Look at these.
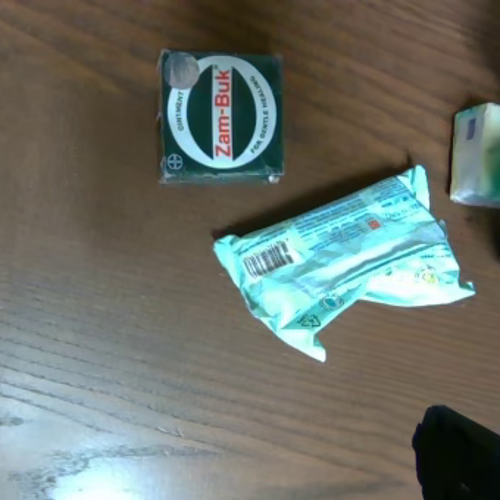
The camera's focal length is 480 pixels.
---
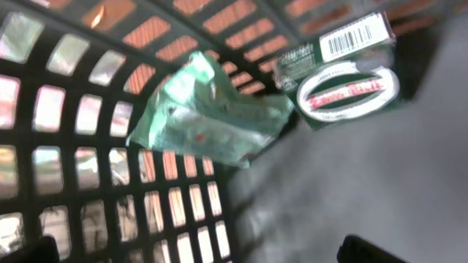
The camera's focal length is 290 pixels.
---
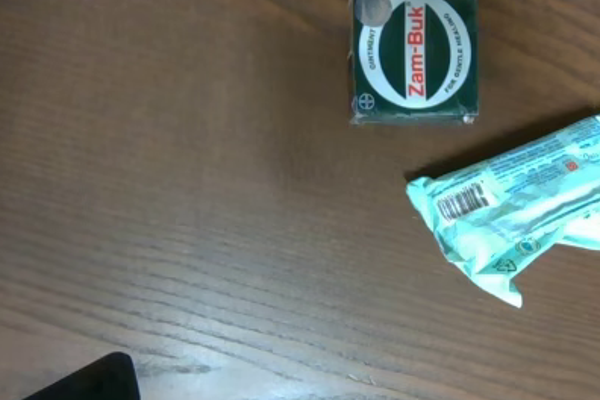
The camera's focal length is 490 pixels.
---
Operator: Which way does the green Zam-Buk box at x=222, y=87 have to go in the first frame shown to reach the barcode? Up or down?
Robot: down
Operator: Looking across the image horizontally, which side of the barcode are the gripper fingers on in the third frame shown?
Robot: left
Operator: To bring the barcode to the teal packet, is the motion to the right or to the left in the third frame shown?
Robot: right
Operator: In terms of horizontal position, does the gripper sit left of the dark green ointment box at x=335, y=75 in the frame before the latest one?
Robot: Yes.
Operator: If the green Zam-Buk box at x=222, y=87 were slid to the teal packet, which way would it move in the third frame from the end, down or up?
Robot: down
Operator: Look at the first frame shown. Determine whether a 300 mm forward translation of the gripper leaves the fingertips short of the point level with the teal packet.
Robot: No.
